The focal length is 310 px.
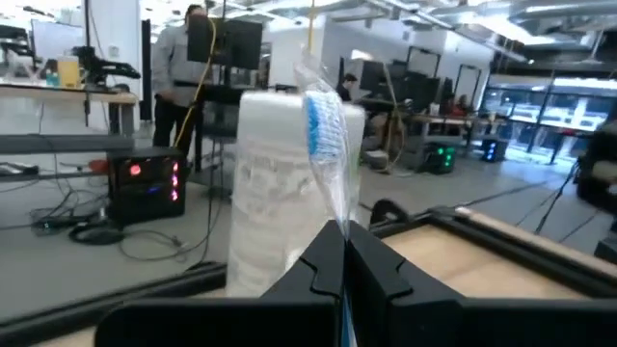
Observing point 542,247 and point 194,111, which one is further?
point 194,111

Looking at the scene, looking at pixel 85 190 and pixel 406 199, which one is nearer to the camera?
pixel 85 190

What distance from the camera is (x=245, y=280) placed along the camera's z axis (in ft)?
0.87

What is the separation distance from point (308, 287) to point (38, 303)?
183.7 centimetres

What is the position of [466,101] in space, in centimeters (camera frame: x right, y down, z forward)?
(257.0, -124.0, 514.7)

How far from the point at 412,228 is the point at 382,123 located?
4.38 metres

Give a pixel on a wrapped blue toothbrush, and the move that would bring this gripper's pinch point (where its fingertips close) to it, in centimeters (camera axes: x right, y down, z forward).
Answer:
(323, 126), offset (-0.6, -3.7, 0.0)

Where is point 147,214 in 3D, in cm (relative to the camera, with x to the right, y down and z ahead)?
(-115.1, 26.7, 218.1)

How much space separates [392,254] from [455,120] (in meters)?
5.22

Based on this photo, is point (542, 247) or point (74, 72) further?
point (74, 72)

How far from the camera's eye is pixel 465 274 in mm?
439

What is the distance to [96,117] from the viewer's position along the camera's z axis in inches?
90.52

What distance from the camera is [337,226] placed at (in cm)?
10.0

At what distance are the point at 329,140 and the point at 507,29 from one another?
616.9cm

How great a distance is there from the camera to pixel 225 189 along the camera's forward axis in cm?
273.1

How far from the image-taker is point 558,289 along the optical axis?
430mm

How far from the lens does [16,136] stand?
6.135ft

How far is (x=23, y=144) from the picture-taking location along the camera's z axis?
1879 mm
